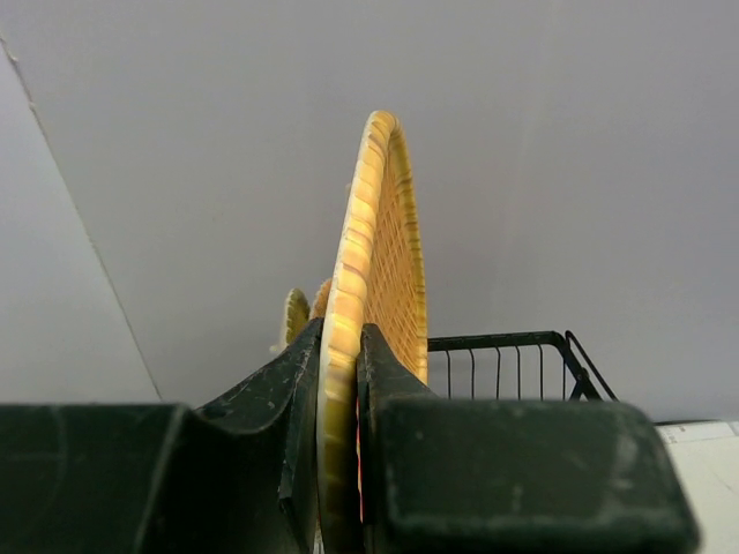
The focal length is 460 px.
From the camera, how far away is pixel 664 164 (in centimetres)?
41.0

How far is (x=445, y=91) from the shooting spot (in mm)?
357

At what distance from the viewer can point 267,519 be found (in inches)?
2.57

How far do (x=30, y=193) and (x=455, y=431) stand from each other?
15.14 inches

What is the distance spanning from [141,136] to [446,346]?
0.322 metres

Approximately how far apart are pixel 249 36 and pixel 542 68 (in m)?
0.224

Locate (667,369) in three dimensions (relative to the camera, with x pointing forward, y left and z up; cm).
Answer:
(58.3, -40.0, -11.5)

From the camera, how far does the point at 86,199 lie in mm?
370

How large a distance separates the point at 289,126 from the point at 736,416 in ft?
2.440

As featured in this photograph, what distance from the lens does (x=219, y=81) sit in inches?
13.10

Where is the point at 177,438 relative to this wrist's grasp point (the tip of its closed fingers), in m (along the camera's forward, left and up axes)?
(-0.110, 0.011, 0.003)

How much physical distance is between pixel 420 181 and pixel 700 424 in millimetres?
585

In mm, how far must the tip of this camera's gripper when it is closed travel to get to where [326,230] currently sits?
274

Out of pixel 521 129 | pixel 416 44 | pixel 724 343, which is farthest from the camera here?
pixel 724 343

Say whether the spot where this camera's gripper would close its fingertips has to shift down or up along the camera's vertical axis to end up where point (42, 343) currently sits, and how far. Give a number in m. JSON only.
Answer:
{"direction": "down", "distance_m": 0.028}

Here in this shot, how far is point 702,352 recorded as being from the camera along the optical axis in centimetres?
56.7

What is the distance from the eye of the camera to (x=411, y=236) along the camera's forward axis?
264mm

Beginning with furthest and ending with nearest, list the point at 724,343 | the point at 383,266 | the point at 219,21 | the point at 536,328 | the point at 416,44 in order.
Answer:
the point at 724,343 > the point at 536,328 > the point at 416,44 > the point at 219,21 > the point at 383,266

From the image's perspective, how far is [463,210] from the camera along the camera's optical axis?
421mm

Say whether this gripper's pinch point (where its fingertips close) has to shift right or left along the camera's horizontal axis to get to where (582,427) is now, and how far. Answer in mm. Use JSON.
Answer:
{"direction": "right", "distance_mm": 21}

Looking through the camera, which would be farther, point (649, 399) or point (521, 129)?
point (649, 399)

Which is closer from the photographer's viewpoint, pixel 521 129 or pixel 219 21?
pixel 219 21

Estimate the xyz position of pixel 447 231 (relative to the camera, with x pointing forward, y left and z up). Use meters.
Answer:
(0.432, -0.082, 0.048)

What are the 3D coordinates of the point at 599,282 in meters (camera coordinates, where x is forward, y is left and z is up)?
(0.487, -0.258, -0.001)

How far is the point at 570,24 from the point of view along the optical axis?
0.337 meters

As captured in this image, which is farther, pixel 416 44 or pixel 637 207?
pixel 637 207

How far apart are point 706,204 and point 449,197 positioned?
0.849 ft
